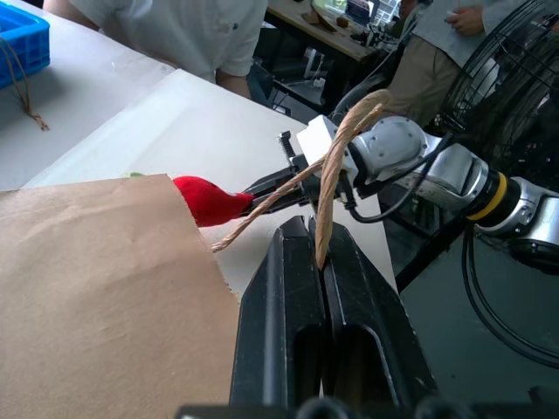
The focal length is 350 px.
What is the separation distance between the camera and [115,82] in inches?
19.22

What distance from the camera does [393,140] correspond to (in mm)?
313

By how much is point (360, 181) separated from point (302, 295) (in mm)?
272

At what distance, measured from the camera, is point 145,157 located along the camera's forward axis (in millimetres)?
391

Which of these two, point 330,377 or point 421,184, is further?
point 421,184

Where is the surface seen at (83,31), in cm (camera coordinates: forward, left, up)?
(56.5, 32.5, 29.7)

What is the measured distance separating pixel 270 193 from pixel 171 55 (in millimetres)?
593

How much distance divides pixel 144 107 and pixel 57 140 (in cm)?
14.1

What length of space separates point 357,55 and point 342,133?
146.1cm

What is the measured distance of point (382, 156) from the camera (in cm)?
31.0

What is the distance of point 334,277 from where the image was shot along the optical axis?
0.220 feet

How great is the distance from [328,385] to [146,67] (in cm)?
61.3

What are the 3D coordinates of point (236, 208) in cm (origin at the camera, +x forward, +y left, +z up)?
(28.9, 3.6, 0.2)

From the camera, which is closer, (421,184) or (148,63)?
(421,184)

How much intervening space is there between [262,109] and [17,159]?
40.0 centimetres

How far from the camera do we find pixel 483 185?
13.13 inches

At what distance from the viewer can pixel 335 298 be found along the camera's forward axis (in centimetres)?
6.3

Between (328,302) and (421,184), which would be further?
(421,184)

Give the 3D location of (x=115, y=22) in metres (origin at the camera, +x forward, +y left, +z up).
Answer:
(0.687, 0.329, 0.380)

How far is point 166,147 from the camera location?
1.384ft

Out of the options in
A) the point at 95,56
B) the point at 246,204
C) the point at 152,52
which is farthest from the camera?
the point at 152,52

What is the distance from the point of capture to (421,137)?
321mm

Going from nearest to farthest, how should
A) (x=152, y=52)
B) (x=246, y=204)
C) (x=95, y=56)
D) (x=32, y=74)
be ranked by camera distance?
(x=246, y=204) → (x=32, y=74) → (x=95, y=56) → (x=152, y=52)
